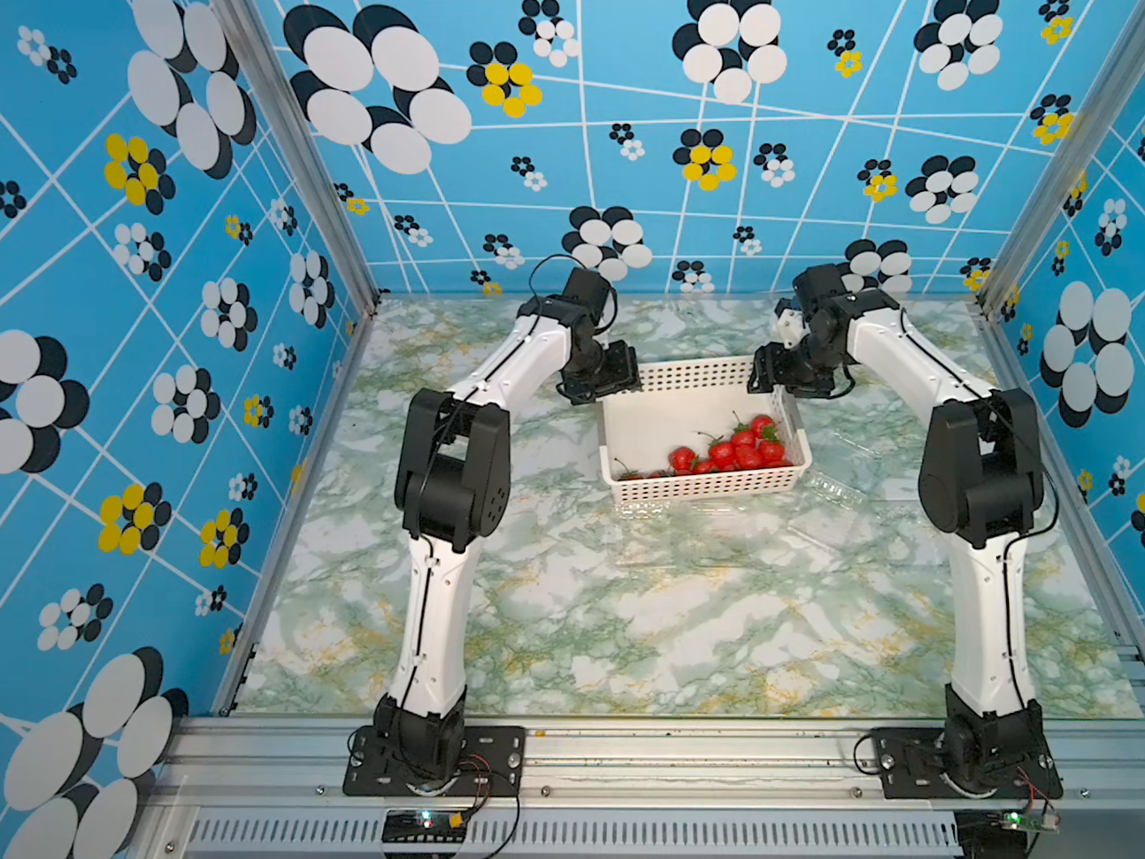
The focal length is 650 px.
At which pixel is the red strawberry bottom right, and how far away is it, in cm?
(771, 454), 98.5 cm
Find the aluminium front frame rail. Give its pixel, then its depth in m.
(223, 787), 0.739 m
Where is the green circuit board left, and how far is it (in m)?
(426, 825), 0.736 m
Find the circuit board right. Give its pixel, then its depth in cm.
(985, 832), 71.5 cm
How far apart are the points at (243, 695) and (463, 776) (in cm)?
30.4
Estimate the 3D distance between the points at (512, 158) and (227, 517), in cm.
66.3
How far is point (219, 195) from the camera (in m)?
0.850
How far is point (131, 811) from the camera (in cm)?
71.3
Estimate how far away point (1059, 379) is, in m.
1.071
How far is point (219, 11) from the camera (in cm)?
83.1
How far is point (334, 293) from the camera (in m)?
1.164
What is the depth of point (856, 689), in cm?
80.3
